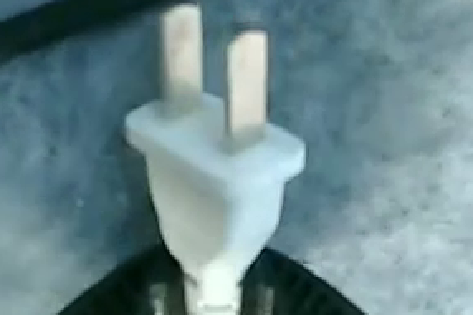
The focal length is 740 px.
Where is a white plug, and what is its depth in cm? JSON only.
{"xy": [222, 164], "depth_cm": 9.5}
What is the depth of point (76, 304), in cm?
10.7
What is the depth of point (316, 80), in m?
0.116
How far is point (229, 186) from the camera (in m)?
0.094
